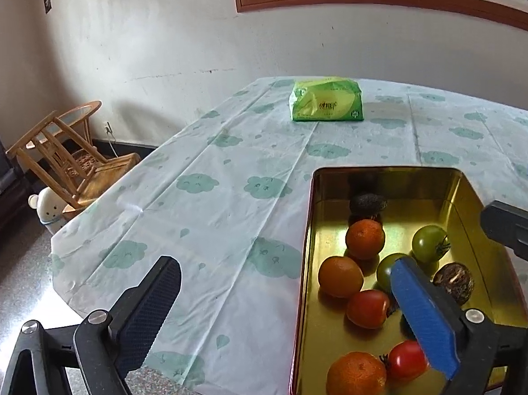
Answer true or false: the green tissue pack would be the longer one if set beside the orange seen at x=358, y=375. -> true
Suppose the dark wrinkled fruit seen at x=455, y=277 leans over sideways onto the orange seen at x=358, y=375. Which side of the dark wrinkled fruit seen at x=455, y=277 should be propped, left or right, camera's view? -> left
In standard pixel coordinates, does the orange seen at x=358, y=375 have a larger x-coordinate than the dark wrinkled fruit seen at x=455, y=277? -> no
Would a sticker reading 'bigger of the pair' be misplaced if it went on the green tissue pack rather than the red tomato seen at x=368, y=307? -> no
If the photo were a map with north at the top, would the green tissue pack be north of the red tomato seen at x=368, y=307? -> yes
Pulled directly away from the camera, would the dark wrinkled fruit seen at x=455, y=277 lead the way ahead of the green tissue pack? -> no
